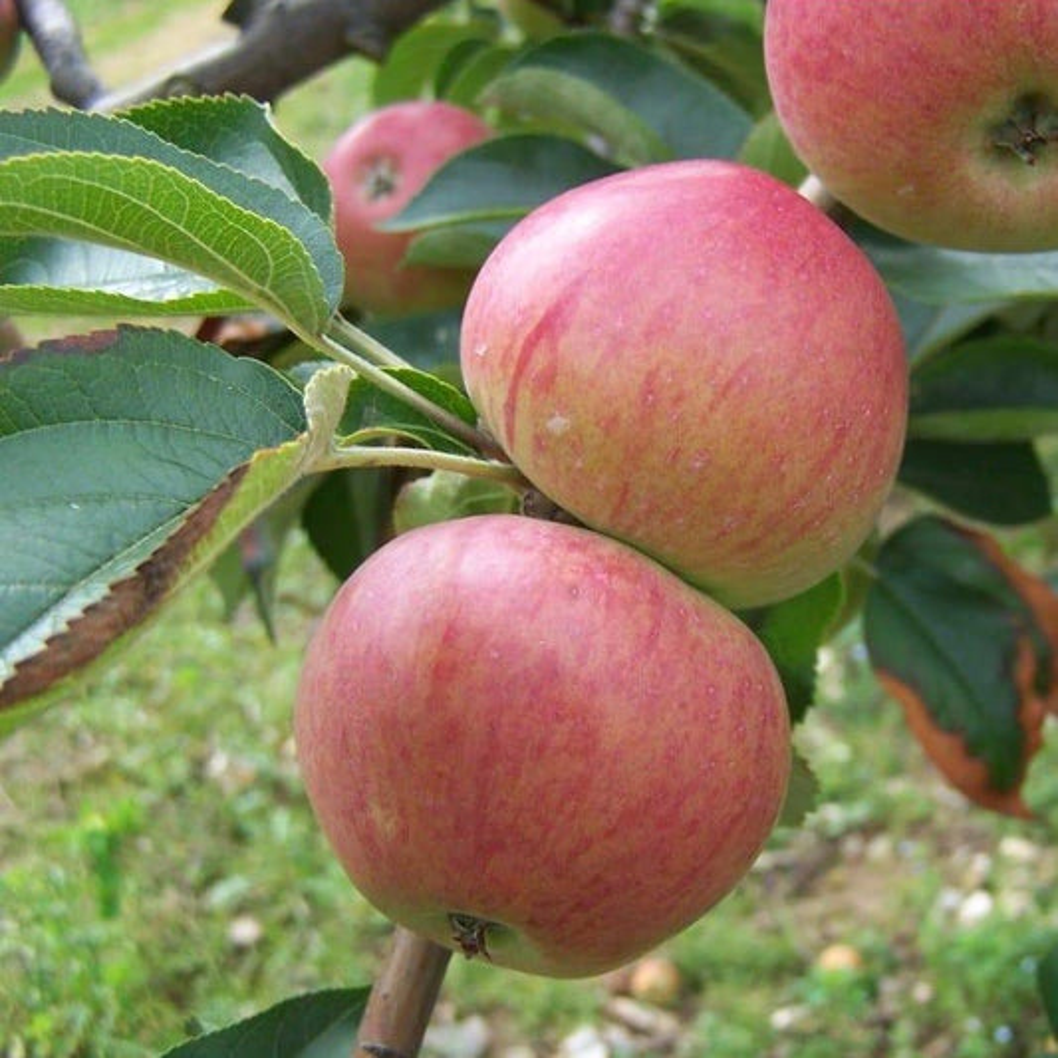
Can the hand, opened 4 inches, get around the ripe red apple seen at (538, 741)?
Yes
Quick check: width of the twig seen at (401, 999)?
Approx. 0.4 inches
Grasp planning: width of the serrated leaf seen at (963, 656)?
Approx. 1.5 inches
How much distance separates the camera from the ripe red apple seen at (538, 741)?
Approx. 12.8 inches
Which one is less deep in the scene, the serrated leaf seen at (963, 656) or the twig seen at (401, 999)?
The twig
